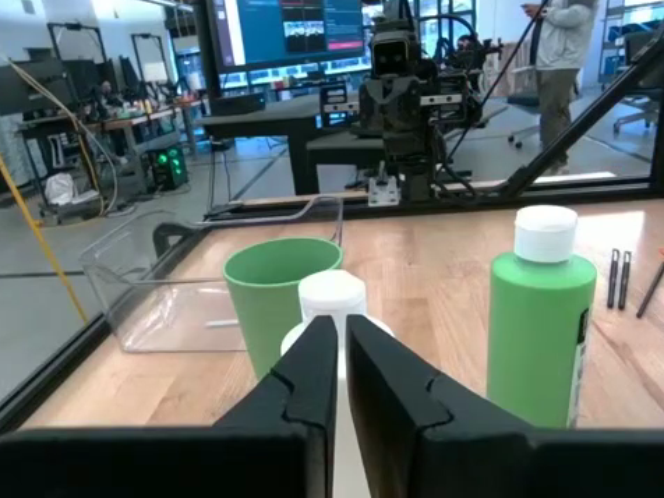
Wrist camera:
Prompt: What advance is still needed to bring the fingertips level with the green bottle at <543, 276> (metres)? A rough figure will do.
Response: 0.11

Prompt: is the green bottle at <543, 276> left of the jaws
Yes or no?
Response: no

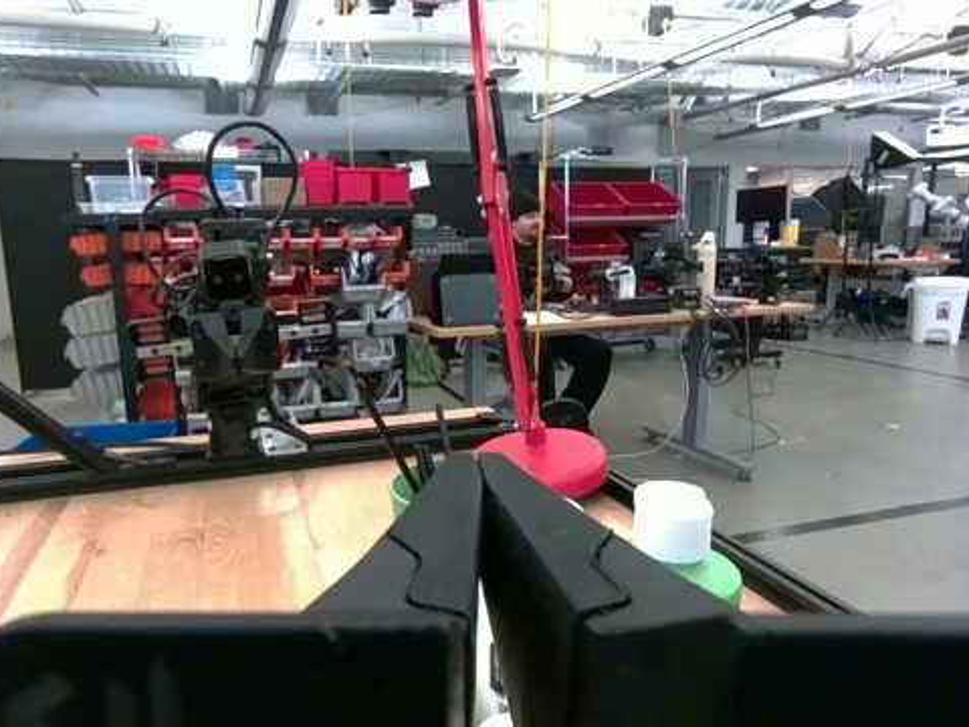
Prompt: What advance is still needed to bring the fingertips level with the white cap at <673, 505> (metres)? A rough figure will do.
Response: 0.10

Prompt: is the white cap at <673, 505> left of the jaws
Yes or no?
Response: no

